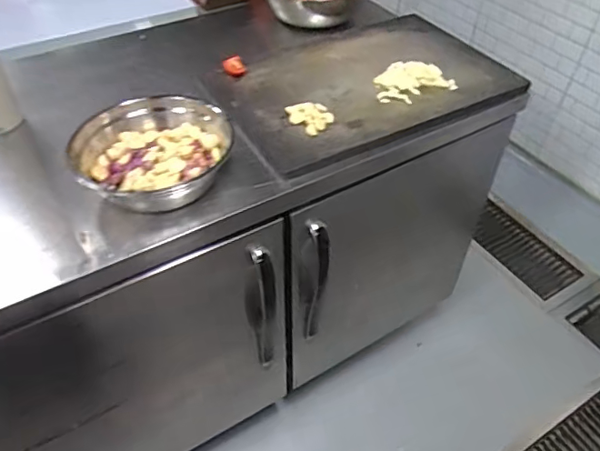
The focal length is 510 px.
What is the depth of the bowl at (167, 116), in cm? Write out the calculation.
Edge pixels: (66, 149), (231, 149)
Actual span ≈ 27.4 cm
Span in pixels = 231 − 66 = 165 px
Depth = focal length × actual span / span in pixels = 510 × 27.4 / 165 = 84.7 cm
